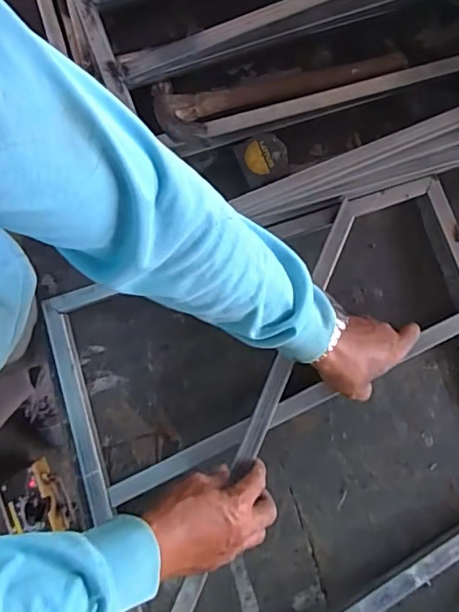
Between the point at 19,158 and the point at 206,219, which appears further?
the point at 206,219

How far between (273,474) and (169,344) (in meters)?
0.190

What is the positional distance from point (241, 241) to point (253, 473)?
0.273 metres

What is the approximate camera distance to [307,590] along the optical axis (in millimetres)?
637

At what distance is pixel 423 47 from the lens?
25.56 inches

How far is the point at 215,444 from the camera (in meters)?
0.630

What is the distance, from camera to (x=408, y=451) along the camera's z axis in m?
0.636

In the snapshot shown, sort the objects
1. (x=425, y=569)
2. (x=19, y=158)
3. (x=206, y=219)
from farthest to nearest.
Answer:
(x=425, y=569)
(x=206, y=219)
(x=19, y=158)

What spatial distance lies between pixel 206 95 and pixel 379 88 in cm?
21.5

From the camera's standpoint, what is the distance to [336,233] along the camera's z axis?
62.2cm

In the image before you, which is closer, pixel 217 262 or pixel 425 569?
pixel 217 262

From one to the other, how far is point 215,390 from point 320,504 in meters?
0.171

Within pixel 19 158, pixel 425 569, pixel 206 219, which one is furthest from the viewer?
pixel 425 569

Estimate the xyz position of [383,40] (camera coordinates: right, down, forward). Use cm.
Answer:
(20.9, -36.3, 64.2)

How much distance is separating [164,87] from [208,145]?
99mm

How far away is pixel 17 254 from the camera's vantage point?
580mm

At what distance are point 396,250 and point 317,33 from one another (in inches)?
11.96

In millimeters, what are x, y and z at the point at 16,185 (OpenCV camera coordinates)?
(-103, -62, 257)

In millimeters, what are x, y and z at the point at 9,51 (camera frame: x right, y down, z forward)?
(-100, -118, 229)

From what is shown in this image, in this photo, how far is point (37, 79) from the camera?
0.805 feet

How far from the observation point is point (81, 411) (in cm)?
64.7

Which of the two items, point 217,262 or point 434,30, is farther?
point 434,30

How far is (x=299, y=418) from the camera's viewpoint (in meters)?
0.641
